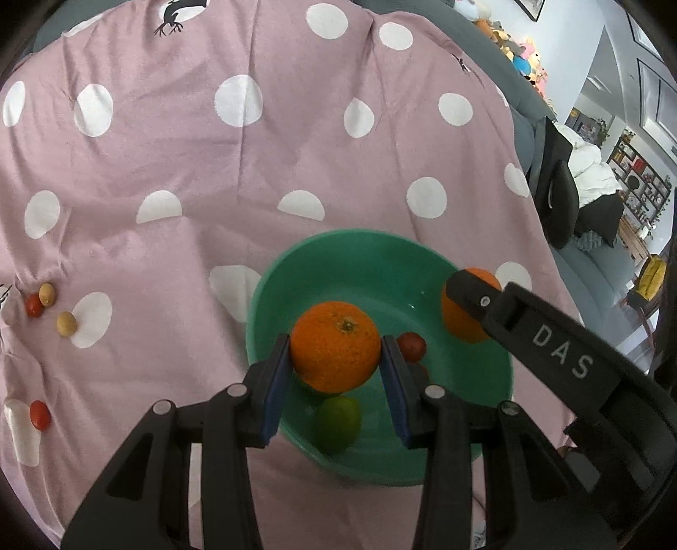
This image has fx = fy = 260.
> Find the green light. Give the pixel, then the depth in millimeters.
Not in frame
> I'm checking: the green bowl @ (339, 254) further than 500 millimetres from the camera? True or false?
False
